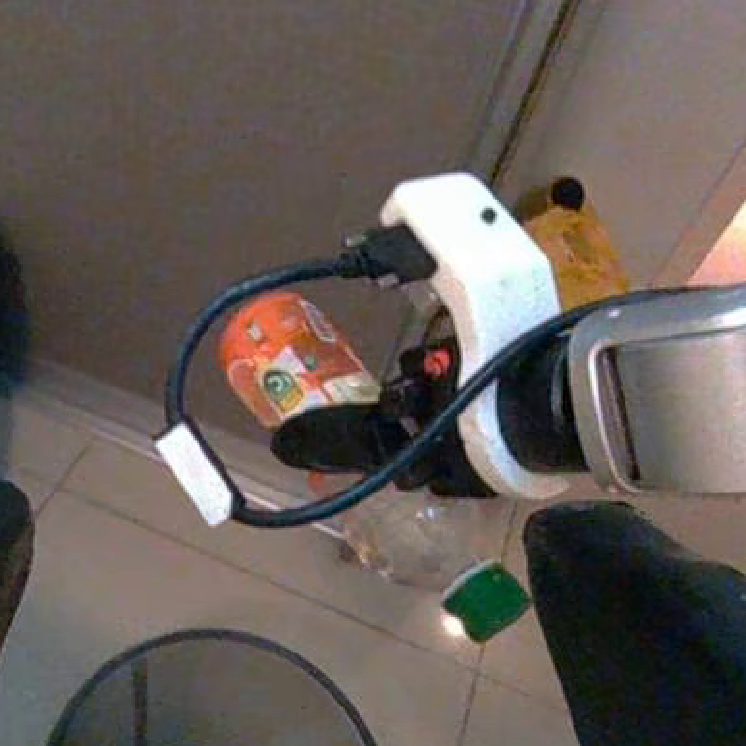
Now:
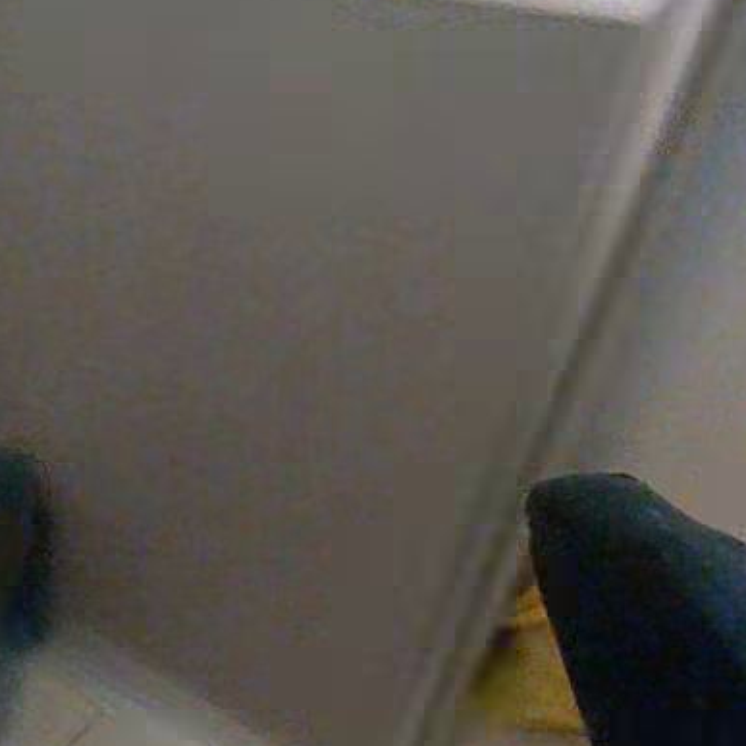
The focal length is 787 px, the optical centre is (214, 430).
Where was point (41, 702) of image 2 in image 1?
[35, 434]
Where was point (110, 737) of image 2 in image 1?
[106, 455]
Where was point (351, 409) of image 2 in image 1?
[321, 105]
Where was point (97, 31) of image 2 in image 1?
out of view
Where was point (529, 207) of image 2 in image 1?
out of view
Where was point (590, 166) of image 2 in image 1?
out of view
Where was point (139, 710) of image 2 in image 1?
[128, 429]
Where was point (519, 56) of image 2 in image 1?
out of view
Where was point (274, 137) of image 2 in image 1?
out of view
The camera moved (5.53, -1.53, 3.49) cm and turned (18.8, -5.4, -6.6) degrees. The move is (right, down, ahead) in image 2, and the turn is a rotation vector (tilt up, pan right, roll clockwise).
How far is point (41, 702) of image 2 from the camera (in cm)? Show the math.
In image 1: (35, 434)
Lens distortion: small
Without the rotation = (35, 434) rotated by (-18.8, 5.4, 6.6) degrees = (90, 682)
Shift in x = 90 - 41 = 49 px
Pixels from centre = 90 - 214 = -124 px
Depth = (focal length · move right - pixels from centre · move ahead) / shift = (787 · 5.53 - (-124) · 3.49) / 49 = (4352.11 - (-432.76)) / 49 = 4784.87 / 49 = 97.7 cm
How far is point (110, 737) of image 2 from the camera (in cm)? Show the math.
In image 1: (106, 455)
Lens distortion: small
Without the rotation = (106, 455) rotated by (-18.8, 5.4, 6.6) degrees = (159, 715)
Shift in x = 159 - 110 = 49 px
Pixels from centre = 159 - 214 = -55 px
Depth = (focal length · move right - pixels from centre · move ahead) / shift = (787 · 5.53 - (-55) · 3.49) / 49 = (4352.11 - (-191.95)) / 49 = 4544.06 / 49 = 92.7 cm
